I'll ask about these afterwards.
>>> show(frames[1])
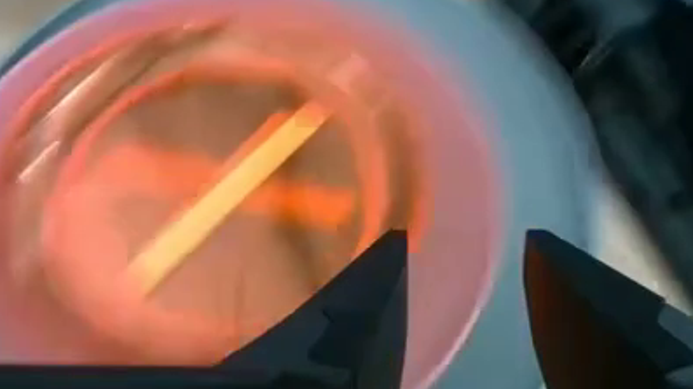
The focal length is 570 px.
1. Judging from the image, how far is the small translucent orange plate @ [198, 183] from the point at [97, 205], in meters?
0.036 metres
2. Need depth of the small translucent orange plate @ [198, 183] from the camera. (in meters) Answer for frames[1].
0.227 metres
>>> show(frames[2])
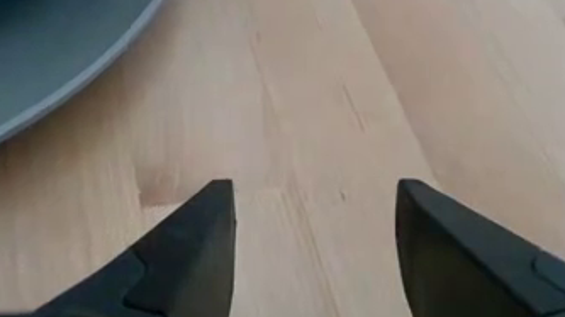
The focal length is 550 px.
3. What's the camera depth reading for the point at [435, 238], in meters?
0.088 metres
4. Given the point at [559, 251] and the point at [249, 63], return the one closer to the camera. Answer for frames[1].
the point at [559, 251]
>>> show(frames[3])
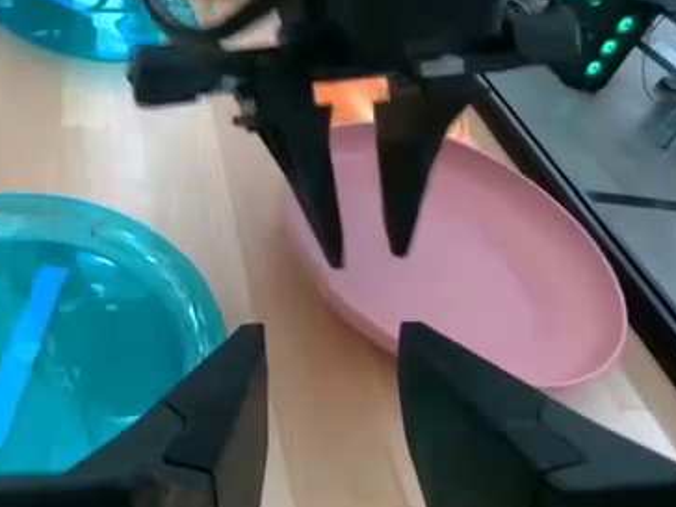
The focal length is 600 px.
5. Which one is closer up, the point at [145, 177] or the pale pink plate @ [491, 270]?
the point at [145, 177]
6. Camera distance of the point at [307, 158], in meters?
0.241 metres
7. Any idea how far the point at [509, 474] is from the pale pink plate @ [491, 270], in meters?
0.314 metres
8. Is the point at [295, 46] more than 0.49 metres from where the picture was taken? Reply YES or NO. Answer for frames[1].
NO
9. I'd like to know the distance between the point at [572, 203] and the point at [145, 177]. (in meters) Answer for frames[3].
0.296 metres
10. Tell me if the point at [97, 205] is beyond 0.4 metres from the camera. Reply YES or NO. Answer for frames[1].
NO
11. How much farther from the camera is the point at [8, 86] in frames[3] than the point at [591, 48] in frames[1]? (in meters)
0.087 metres
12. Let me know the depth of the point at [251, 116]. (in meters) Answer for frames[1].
0.247 metres
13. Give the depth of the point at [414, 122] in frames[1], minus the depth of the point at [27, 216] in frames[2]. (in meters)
0.078 metres
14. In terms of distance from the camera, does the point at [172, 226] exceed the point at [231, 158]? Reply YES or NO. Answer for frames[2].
NO
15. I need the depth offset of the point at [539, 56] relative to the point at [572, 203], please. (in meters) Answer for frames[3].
-0.193 metres
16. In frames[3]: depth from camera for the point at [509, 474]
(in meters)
0.069 metres
